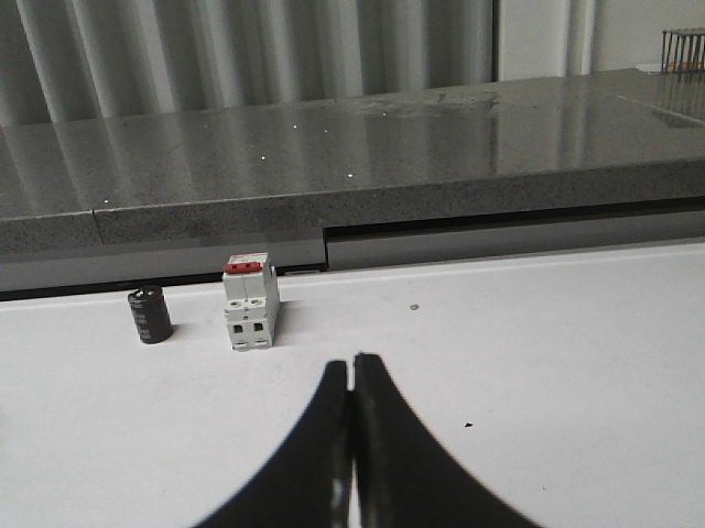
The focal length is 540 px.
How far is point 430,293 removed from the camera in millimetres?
537

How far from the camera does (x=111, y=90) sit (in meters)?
1.078

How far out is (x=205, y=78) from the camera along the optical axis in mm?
1093

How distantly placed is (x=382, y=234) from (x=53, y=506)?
0.382m

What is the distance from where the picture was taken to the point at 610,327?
458 millimetres

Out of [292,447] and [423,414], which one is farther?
[423,414]

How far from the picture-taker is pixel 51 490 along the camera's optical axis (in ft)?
1.154

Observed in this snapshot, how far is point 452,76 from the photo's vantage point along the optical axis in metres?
1.096

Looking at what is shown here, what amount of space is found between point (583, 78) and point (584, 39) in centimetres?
8.6

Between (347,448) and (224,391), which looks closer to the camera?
(347,448)

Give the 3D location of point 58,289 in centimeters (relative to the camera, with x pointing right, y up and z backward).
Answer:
(-32.3, -4.3, -60.9)

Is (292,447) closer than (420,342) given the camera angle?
Yes

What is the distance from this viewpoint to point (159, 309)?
19.42 inches

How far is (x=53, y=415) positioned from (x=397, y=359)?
0.885ft

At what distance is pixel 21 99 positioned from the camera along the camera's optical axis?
3.596 ft

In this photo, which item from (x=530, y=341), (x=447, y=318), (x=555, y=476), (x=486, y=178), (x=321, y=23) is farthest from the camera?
(x=321, y=23)

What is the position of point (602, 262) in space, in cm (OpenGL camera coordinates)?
(26.1, -1.2, -56.4)

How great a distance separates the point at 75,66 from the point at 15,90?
0.130 metres

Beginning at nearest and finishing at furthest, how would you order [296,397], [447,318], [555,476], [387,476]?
[387,476] < [555,476] < [296,397] < [447,318]

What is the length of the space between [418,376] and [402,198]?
20.5 cm

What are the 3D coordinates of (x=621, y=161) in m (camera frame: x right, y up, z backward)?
(0.280, 0.093, -0.562)

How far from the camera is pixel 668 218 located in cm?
58.4

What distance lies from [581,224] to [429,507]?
578 millimetres
